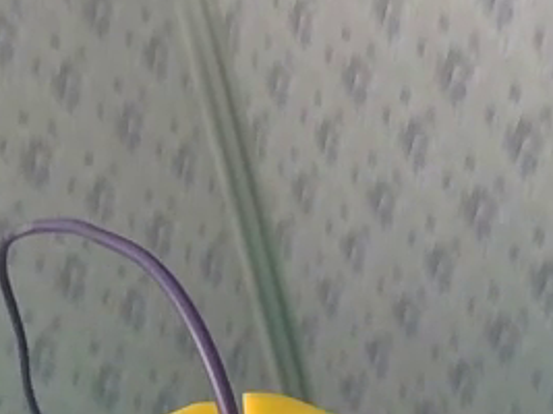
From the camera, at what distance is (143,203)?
35.47 inches

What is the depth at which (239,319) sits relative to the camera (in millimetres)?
1005

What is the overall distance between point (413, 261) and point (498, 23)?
0.276 m

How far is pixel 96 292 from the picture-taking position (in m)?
0.869

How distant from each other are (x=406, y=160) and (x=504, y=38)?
0.170 meters

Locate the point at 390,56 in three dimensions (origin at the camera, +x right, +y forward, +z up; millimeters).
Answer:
(107, 761, 142)

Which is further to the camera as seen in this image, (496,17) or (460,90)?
(460,90)

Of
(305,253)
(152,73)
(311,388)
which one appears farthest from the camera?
(311,388)

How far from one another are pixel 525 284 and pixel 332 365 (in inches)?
12.81

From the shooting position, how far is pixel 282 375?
1051 millimetres

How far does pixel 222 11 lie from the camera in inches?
35.75

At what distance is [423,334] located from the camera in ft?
2.863

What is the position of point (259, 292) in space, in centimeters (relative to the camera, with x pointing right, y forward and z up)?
(-2.2, 101.1, -10.4)

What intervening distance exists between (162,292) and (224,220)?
0.384 ft

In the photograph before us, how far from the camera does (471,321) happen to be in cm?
81.7

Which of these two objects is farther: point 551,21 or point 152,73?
point 152,73

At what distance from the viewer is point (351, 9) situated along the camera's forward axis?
77.4 centimetres

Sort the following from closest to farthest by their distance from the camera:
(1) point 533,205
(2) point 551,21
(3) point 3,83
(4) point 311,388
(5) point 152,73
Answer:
(2) point 551,21
(1) point 533,205
(3) point 3,83
(5) point 152,73
(4) point 311,388

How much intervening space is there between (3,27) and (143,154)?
0.209m

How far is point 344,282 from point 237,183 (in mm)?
171

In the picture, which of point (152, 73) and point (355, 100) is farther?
point (152, 73)

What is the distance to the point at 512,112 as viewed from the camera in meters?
0.691

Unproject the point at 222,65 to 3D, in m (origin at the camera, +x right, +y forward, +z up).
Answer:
(-0.063, 0.932, 0.165)
